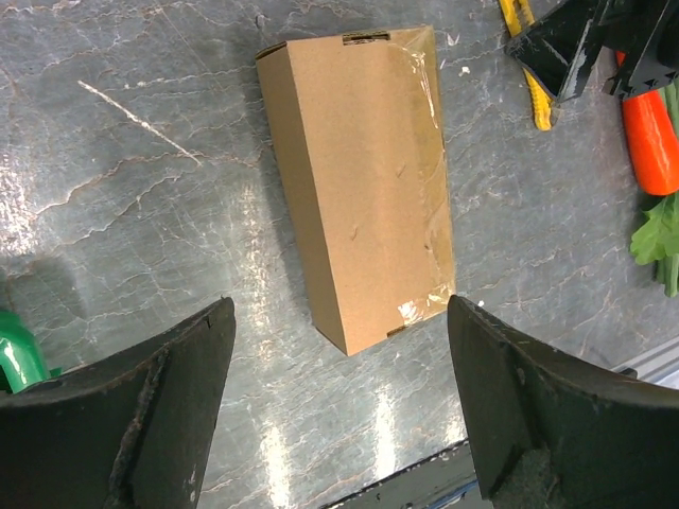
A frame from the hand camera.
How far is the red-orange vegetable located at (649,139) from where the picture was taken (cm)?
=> ~41.7cm.
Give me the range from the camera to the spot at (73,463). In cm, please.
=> ~6.1cm.
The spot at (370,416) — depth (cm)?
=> ~35.2cm.
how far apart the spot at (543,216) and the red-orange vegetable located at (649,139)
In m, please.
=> ~0.141m.
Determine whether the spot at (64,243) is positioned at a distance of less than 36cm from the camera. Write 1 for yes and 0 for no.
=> 1
